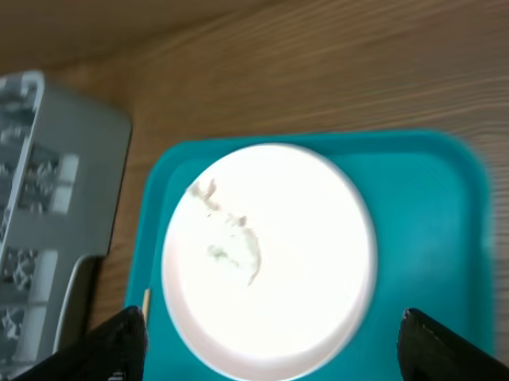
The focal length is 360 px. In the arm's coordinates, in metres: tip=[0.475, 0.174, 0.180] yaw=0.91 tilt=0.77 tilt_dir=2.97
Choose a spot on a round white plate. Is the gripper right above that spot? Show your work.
Round white plate: at (265, 329)
Where the gripper would land: (377, 298)
Offset right in the picture ~ -0.088 m
Offset up in the picture ~ -0.027 m
Picture right, in the arm's axes = (cos(yaw), sin(yaw)) = (cos(0.91), sin(0.91)) = (0.614, 0.790)
Picture up, in the arm's axes = (-sin(yaw), cos(yaw)) = (-0.790, 0.614)
Move = offset right * picture right + offset up * picture up = -0.088 * (0.614, 0.790) + (-0.027) * (-0.790, 0.614) = (-0.033, -0.086) m
New position = tip + move = (0.475, 0.174) + (-0.033, -0.086) = (0.442, 0.088) m
Distance to move = sqrt((-0.033)**2 + (-0.086)**2) = 0.092 m
Lined up (within 0.02 m)? 0.092 >= 0.02, so no
